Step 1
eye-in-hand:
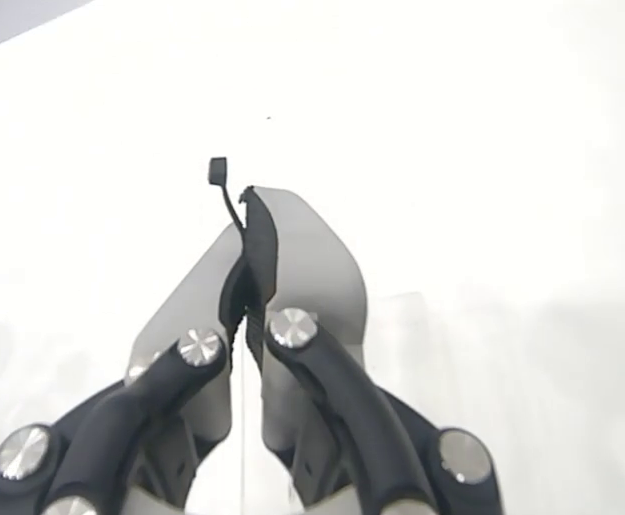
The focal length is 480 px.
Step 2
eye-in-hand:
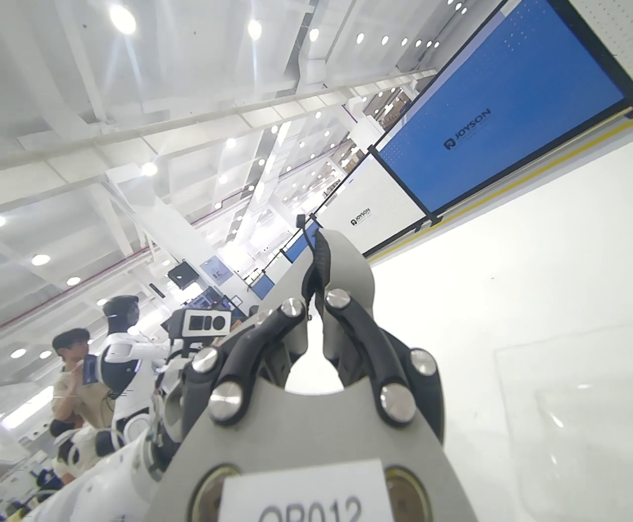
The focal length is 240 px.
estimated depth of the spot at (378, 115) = 961.4 cm.
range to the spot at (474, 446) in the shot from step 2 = 17.3 cm.
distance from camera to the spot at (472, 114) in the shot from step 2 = 180.4 cm.
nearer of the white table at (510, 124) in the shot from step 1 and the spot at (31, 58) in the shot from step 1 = The white table at (510, 124) in the shot from step 1.
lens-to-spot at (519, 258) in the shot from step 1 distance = 23.5 cm.
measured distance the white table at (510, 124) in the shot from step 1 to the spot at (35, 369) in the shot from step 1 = 38.8 cm.
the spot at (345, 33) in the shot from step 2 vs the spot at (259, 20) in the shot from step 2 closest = The spot at (259, 20) in the shot from step 2.
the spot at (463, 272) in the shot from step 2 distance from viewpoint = 35.2 cm.
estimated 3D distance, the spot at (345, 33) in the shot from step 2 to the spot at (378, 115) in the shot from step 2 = 314.7 cm.
